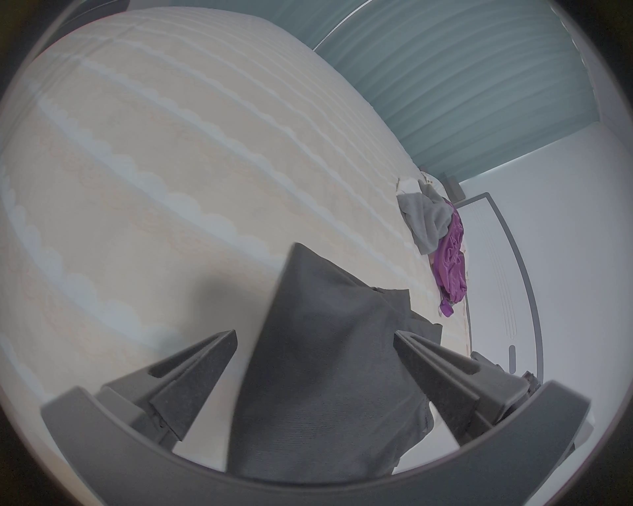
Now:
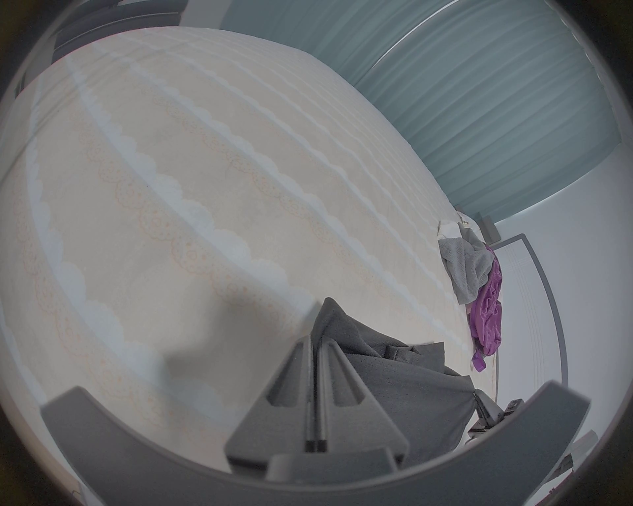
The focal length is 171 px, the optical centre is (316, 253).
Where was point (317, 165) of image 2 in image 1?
[264, 127]
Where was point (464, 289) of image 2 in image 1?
[424, 240]
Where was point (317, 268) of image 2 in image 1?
[266, 218]
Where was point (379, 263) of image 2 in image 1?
[331, 213]
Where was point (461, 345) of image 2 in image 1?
[425, 292]
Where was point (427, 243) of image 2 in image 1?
[384, 198]
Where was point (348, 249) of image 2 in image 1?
[297, 201]
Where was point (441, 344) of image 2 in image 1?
[406, 291]
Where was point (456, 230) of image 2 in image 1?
[415, 185]
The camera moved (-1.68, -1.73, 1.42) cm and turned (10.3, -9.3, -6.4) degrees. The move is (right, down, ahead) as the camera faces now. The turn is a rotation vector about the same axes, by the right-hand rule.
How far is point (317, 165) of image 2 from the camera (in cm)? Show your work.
Match in image 1: (264, 127)
Lens distortion: too large to triangulate
Estimated depth ≈ 17.5 cm
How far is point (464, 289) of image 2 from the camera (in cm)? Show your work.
Match in image 1: (424, 240)
Lens distortion: too large to triangulate
Estimated depth ≈ 29.7 cm
